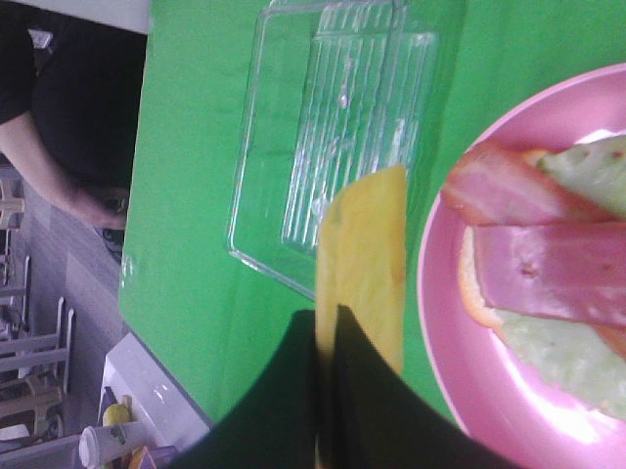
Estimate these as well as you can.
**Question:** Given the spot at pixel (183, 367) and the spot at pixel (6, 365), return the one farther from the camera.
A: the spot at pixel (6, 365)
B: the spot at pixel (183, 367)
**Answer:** A

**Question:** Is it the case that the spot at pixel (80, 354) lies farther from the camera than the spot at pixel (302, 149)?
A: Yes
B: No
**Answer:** A

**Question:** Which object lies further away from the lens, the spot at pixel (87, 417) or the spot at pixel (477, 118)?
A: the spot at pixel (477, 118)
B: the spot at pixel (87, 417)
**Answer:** B

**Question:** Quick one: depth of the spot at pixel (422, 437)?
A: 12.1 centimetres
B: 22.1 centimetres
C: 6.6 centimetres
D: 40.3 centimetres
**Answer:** C

